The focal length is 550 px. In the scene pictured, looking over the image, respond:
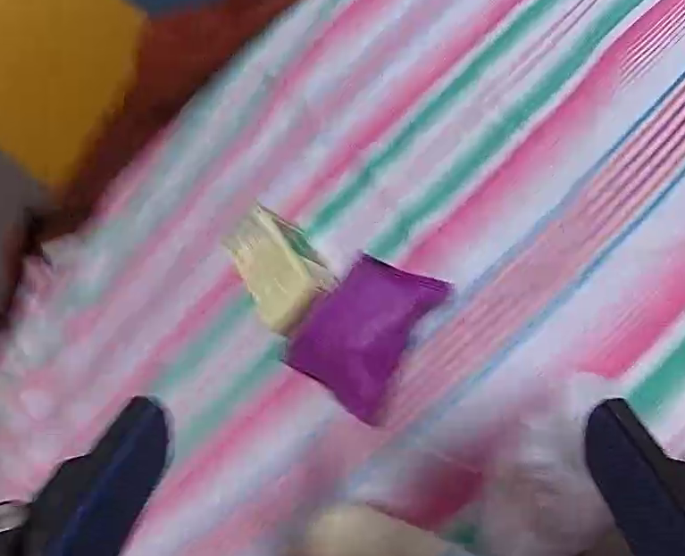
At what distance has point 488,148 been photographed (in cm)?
24.4

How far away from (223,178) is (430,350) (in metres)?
0.207

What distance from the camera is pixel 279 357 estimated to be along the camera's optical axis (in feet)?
0.904

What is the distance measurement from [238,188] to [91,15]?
65.3 centimetres

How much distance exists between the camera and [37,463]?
38.3 centimetres

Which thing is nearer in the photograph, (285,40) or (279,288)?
(279,288)

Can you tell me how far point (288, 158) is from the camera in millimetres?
331

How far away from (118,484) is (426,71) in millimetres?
263

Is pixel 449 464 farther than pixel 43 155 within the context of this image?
No

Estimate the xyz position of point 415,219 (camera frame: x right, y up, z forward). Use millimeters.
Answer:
(34, 27, 256)

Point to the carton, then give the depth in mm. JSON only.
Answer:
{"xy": [279, 278], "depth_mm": 255}

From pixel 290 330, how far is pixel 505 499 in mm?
124

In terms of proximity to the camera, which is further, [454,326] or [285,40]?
[285,40]

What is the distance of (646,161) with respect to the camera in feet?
0.634

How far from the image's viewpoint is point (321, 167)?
1.015ft

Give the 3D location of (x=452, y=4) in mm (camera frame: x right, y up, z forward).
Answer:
(64, 163, 294)

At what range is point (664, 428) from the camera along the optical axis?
156mm

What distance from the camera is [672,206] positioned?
18.0 cm
